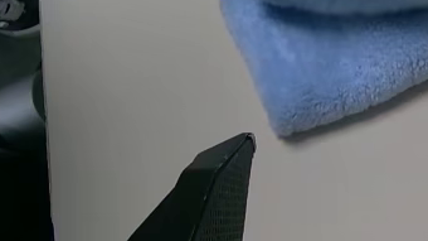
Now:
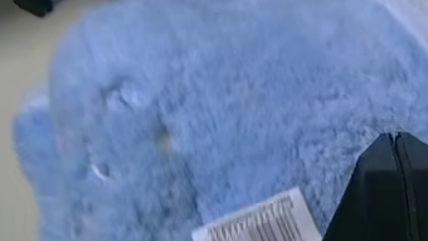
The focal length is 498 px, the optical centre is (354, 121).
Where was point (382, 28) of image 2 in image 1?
out of view
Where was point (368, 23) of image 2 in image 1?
out of view
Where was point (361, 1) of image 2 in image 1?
out of view
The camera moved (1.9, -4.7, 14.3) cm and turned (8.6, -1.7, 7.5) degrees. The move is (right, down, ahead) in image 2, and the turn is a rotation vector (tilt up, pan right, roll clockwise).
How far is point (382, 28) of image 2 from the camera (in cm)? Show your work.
Same point in image 1: out of view, so can't triangulate
Estimated depth ≈ 15.7 cm
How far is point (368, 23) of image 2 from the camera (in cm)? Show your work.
Same point in image 1: out of view, so can't triangulate
Estimated depth ≈ 15.9 cm
